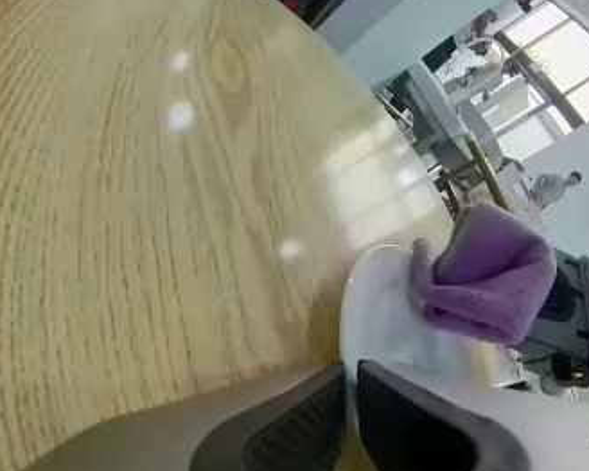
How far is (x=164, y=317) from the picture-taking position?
0.078 m

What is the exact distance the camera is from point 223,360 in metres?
0.083

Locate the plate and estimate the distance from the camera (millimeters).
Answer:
(383, 302), 146 millimeters

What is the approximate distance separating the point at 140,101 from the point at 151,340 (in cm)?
9.3

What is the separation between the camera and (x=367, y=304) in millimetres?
140

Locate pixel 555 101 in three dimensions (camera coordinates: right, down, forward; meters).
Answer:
(3.734, -2.002, 2.545)

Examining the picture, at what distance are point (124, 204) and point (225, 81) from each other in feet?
0.331

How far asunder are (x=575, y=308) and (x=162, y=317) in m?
0.246

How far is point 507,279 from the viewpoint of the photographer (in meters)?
0.115

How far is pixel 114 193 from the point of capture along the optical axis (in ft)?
0.276

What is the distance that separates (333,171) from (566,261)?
0.208 metres

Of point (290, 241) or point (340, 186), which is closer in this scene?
point (290, 241)

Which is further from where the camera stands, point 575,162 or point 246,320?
point 575,162

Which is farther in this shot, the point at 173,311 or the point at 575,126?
the point at 575,126

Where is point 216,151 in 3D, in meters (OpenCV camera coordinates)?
(-0.036, -0.037, 0.121)

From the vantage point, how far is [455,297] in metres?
0.130

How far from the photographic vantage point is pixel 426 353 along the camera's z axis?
0.151 metres

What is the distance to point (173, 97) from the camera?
116 millimetres
